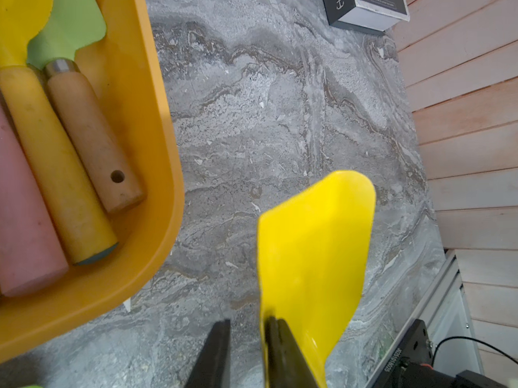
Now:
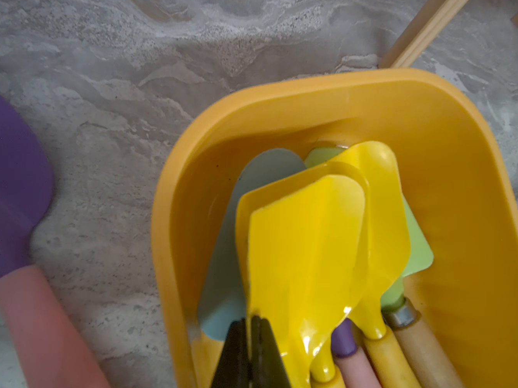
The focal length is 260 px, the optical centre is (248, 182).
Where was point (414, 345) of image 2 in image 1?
[60, 89]
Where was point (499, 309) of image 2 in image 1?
[126, 33]
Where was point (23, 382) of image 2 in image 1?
out of view
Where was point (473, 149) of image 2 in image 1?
out of view
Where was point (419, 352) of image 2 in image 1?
[67, 97]
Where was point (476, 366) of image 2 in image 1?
[121, 107]
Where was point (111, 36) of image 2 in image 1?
out of view
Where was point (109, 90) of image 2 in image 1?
out of view
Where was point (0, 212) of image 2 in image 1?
out of view
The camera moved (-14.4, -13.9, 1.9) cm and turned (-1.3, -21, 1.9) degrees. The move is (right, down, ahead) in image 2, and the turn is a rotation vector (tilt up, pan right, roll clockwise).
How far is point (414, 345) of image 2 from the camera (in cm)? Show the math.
Same point in image 1: (60, 89)
Lens distortion: small, but non-square pixels can throw off triangulation
Depth by eye: about 15.3 cm
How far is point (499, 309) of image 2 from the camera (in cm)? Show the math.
Same point in image 1: (126, 33)
Lens distortion: small, but non-square pixels can throw off triangulation
Depth by eye: about 13.4 cm
